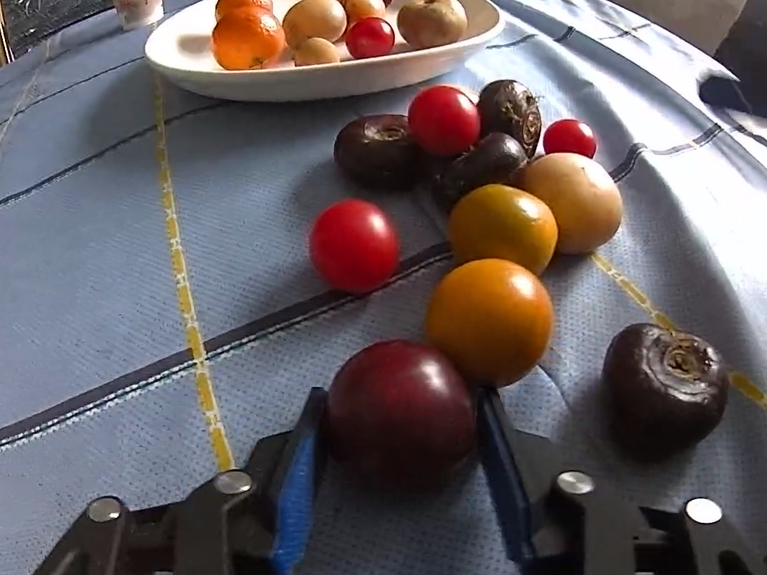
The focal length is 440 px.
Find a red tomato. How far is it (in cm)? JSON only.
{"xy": [353, 244], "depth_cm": 13.9}
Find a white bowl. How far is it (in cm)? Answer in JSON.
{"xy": [209, 75], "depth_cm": 18.8}
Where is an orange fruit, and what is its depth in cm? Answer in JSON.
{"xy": [489, 320], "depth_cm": 10.8}
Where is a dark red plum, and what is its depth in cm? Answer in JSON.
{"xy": [402, 411], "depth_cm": 9.6}
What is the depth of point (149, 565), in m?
0.06
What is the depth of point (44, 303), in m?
0.14
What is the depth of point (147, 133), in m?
0.22
